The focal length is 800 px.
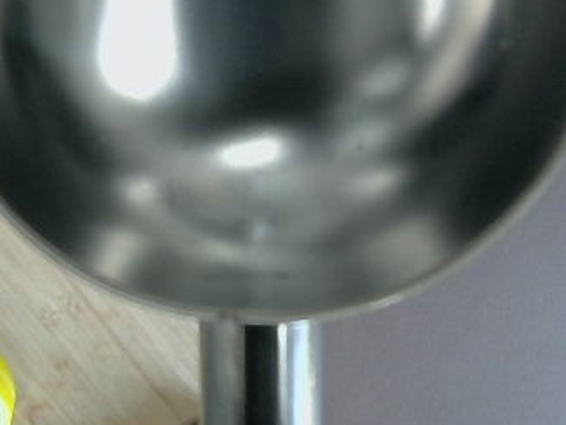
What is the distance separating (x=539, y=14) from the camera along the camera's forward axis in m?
0.119

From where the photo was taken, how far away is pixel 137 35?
0.383 ft

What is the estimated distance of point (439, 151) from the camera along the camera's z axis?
0.119m

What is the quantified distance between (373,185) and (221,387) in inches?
1.40

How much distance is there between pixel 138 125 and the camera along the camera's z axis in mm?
116

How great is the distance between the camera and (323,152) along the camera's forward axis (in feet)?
0.385

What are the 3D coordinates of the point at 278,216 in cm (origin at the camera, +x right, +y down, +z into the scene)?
(-0.1, 0.1, 11.4)

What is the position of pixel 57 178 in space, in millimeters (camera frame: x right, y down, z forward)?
(-33, -5, 114)

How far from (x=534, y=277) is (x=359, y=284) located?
0.333 metres

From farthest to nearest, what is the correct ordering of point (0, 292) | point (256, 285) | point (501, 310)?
point (501, 310), point (0, 292), point (256, 285)

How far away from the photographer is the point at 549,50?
120mm

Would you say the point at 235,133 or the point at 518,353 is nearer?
the point at 235,133

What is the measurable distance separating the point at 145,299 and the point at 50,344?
297mm

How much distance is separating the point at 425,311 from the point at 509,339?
0.160 feet

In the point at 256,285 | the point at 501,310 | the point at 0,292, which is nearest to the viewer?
the point at 256,285

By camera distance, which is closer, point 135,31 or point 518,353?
point 135,31

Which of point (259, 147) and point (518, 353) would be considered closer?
point (259, 147)

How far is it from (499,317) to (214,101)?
0.342 meters

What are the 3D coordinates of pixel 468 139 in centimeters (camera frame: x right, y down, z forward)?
(2.7, -1.1, 11.9)

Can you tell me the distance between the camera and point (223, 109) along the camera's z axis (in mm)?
118

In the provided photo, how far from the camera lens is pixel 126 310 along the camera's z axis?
1.262 ft

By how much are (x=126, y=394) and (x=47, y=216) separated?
30.8 centimetres

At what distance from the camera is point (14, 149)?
0.370ft
